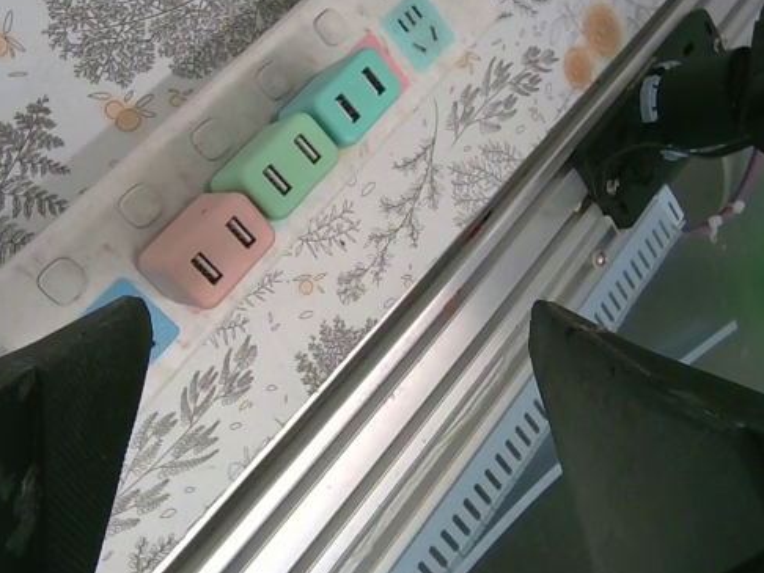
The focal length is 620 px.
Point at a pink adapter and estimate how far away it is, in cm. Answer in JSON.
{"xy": [208, 253], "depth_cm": 21.4}
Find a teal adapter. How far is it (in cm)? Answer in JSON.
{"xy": [352, 98], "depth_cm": 24.6}
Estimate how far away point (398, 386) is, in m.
0.343
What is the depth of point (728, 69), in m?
0.384
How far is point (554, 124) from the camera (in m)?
0.407
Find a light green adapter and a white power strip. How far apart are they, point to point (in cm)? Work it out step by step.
Light green adapter: pixel (279, 167), depth ≈ 22.9 cm
White power strip: pixel (135, 192), depth ≈ 24.8 cm
Difference across the image ≈ 6.0 cm
Depth difference = 24.8 - 22.9 = 1.9 cm
Straight-line distance = sqrt(difference across the image^2 + depth difference^2) = sqrt(6.0^2 + 1.9^2) = 6.3 cm
